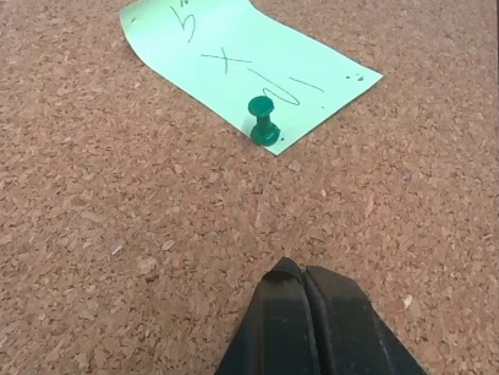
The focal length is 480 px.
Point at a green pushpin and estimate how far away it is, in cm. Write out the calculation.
Position in the image: (263, 121)
Edges: (262, 95), (265, 146)
Size in the image = sqrt((265 - 262)^2 + (146 - 95)^2) = 51 px
True size: about 1.3 cm
Depth = focal length * true size / size in the image = 480 * 1.3 / 51 = 12.2 cm
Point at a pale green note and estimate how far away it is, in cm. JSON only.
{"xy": [237, 53], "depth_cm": 15.8}
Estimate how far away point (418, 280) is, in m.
0.110
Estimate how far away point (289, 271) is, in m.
0.101
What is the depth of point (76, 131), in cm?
13.0
